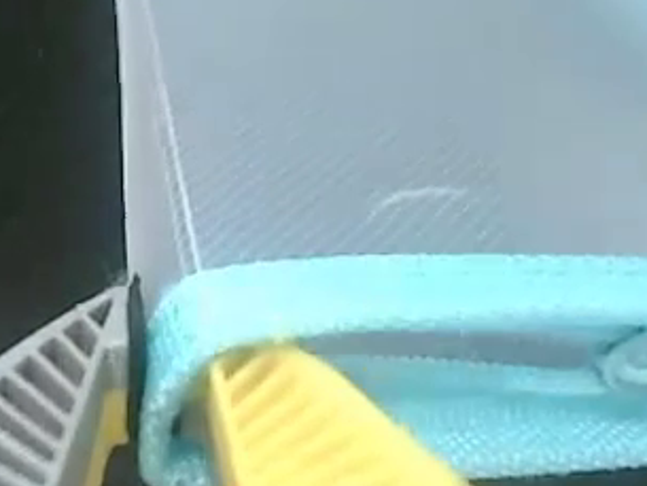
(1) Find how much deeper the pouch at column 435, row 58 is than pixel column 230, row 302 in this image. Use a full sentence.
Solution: How much farther the pouch at column 435, row 58 is than pixel column 230, row 302 from the camera: 8.7 centimetres.
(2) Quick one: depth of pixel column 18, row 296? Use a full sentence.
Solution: The z-distance from the camera to pixel column 18, row 296 is 28.0 centimetres.
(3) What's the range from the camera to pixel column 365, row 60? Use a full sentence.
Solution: The estimated depth of pixel column 365, row 60 from the camera is 20.5 centimetres.
